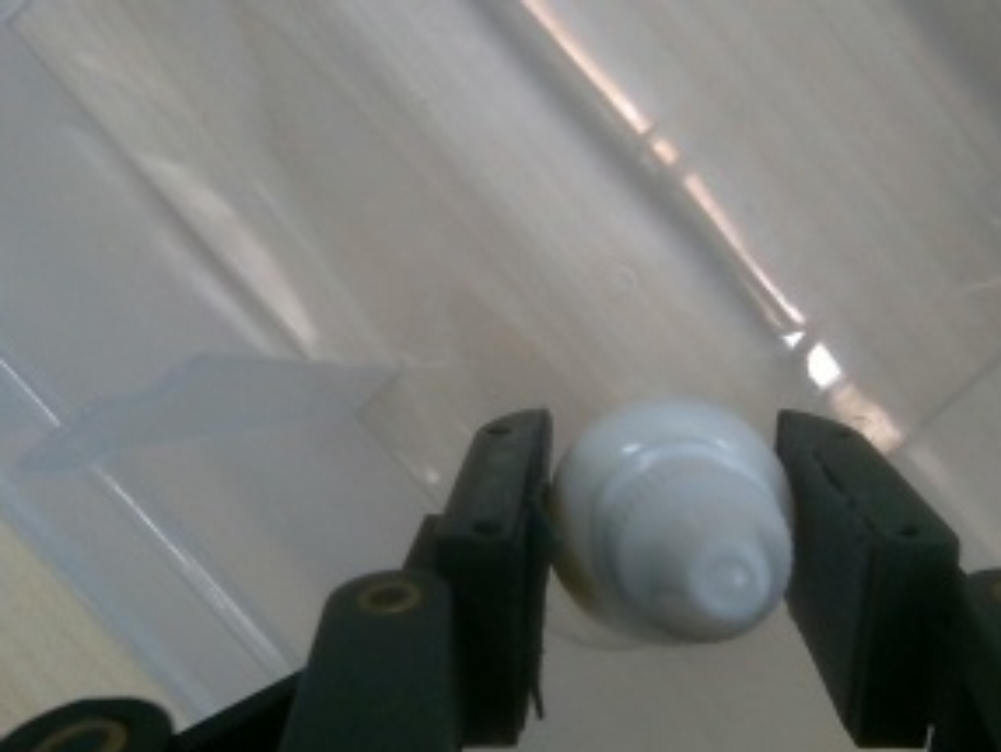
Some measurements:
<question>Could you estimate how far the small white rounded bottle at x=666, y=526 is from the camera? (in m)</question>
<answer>About 0.077m</answer>
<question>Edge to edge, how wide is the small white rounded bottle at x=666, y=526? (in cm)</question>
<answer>About 2.7cm</answer>
